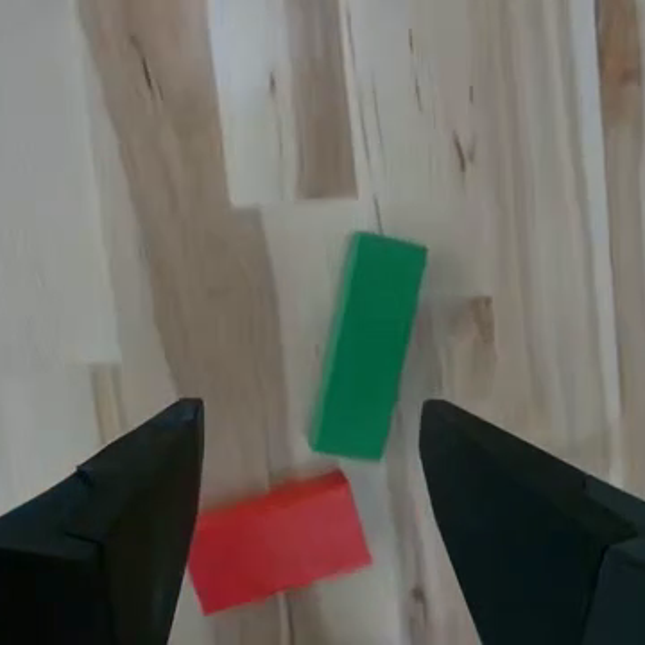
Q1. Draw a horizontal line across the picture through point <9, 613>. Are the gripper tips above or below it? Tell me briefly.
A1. The gripper tips appear above point <9, 613> in the picture.

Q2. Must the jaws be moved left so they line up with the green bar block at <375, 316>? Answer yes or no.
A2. No

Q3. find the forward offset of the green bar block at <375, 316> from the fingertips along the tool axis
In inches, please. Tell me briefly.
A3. 3.4 inches forward.

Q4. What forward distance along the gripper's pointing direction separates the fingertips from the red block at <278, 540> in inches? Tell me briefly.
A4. 2.6 inches.

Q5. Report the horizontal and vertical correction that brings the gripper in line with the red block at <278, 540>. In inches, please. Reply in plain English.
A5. 0.3 inches to the left and 3.2 inches down to line up with the red block at <278, 540>.

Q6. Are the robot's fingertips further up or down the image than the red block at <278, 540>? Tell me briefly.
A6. In the image, the robot's fingertips appear further up.

